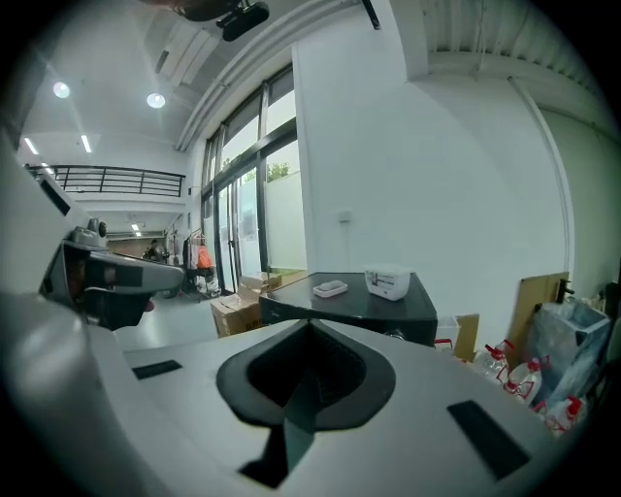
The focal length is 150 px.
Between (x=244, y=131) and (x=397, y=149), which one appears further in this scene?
(x=244, y=131)

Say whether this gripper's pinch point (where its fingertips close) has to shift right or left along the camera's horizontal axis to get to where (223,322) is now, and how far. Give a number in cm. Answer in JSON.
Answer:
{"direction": "left", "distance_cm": 82.5}

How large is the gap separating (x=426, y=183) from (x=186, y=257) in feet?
14.94

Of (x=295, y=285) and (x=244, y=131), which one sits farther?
(x=244, y=131)

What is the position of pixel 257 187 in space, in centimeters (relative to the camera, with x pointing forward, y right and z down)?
(220.9, -83.7, -94.5)

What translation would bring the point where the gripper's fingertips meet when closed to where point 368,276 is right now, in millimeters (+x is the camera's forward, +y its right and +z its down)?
(383, 213, 52)

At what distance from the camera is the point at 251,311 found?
135.7 centimetres

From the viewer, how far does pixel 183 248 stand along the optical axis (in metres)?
3.22

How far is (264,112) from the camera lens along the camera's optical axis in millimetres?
2203

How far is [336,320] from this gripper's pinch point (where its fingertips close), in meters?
0.31

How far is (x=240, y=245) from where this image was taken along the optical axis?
2625mm

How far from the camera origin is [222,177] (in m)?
2.87

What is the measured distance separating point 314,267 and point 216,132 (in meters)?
5.39

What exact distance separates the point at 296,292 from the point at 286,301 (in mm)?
99

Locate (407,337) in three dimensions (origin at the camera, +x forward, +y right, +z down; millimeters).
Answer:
(279, 232, 217)

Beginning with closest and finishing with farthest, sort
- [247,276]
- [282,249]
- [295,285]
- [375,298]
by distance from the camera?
[375,298] → [295,285] → [247,276] → [282,249]

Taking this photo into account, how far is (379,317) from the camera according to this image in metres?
0.32

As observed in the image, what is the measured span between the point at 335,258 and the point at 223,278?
9.726 ft

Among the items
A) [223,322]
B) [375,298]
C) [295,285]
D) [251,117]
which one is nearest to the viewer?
[375,298]

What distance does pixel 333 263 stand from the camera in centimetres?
124.4

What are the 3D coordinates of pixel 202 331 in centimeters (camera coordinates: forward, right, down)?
(164.2, -152.4, 121.4)

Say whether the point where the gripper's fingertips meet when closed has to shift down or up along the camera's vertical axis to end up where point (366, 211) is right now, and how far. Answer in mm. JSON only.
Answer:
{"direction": "up", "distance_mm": 321}

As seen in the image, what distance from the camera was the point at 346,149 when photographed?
1.10m

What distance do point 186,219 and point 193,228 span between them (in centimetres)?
64.6

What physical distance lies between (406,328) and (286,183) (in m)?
2.05

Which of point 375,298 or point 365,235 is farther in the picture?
point 365,235

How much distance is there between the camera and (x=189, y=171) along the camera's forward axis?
3.81 m
